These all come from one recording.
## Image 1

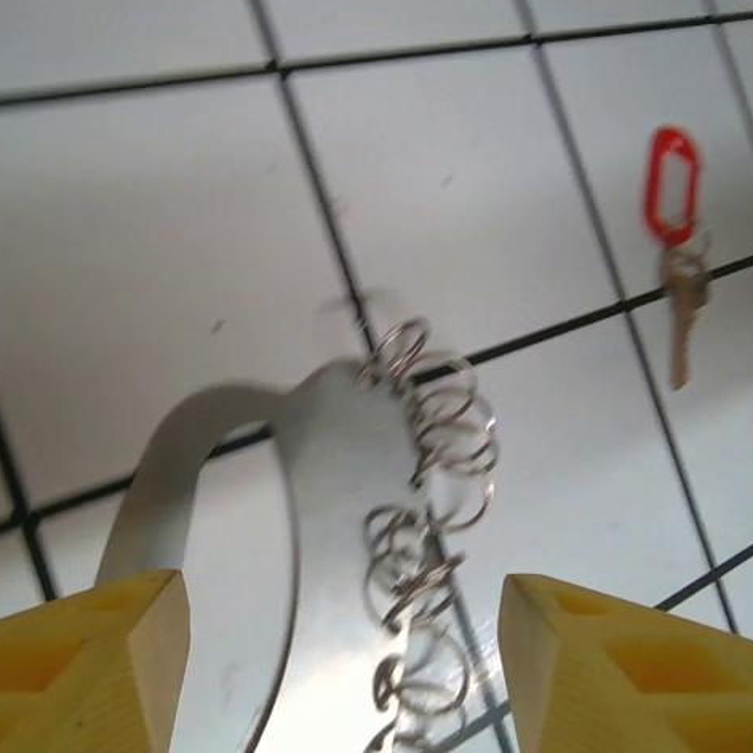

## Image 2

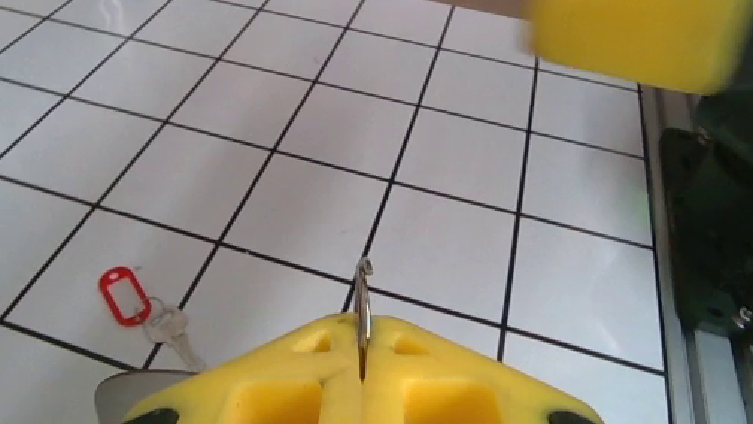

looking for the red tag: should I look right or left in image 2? left
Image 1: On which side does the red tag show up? right
